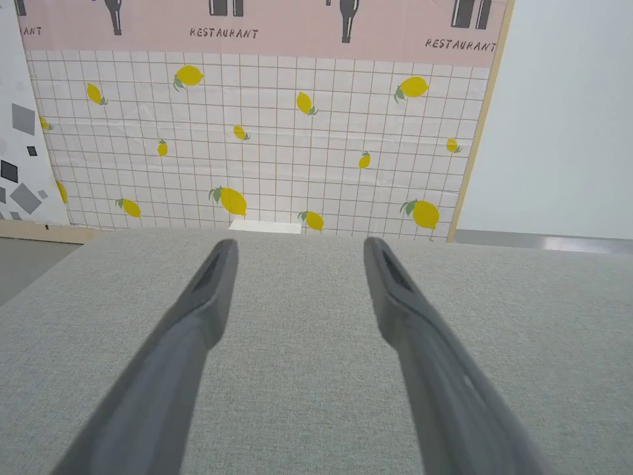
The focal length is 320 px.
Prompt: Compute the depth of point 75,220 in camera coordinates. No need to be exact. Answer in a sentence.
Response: The estimated depth of point 75,220 from the camera is 101 cm.

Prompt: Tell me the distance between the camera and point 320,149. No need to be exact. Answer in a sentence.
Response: The distance from the camera to point 320,149 comes out to 91 cm.

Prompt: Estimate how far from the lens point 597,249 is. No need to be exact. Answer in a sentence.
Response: Seen from the camera, point 597,249 lies at a depth of 125 cm.

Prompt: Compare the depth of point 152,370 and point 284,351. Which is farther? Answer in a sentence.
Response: Between point 152,370 and point 284,351, the more distant from the lens is point 284,351.

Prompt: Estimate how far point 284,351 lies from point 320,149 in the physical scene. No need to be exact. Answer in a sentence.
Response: Point 284,351 lies at a distance from point 320,149 of about 72 cm.

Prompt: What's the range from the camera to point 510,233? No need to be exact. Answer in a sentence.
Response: Point 510,233 has a depth from the camera of 122 cm.

